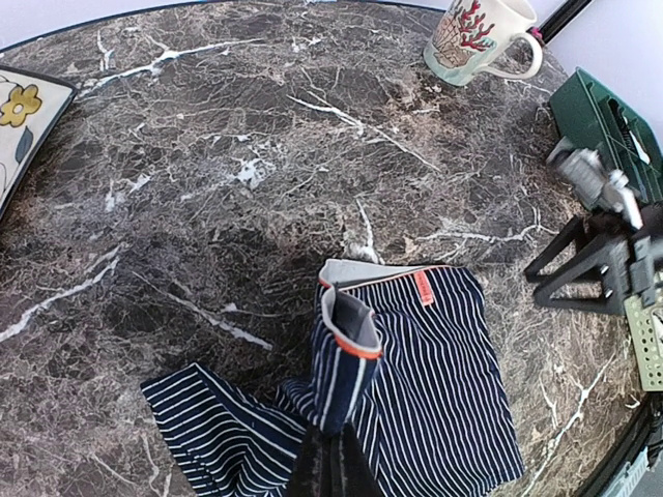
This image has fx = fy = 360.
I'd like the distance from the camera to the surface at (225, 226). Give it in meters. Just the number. 0.266
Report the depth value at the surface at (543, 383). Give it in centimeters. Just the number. 31.2
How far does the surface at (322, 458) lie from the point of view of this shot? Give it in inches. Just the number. 2.9
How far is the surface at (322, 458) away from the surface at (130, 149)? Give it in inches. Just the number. 11.1
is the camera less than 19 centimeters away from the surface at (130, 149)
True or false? False.
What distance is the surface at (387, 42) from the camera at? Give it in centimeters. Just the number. 39.5
